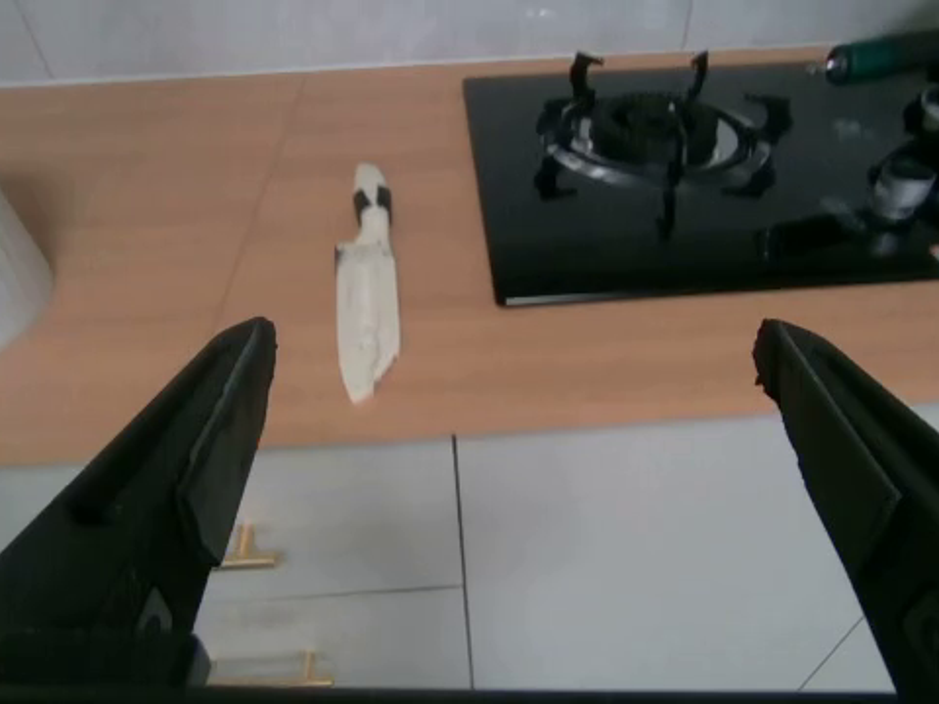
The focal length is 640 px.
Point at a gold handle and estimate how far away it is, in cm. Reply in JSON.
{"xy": [247, 556], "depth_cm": 51.2}
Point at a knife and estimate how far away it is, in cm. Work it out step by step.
Position in the image: (368, 323)
Opposite edges: (338, 284), (396, 280)
Apparent size = √((396 - 338)² + (284 - 280)²) = 58 px
True size ≈ 3.7 cm
Depth = focal length · true size / apparent size = 640 · 3.7 / 58 = 40.8 cm
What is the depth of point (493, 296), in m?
0.41
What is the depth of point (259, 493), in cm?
44.4
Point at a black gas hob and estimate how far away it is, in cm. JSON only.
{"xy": [681, 182], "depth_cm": 48.7}
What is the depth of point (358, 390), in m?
0.36
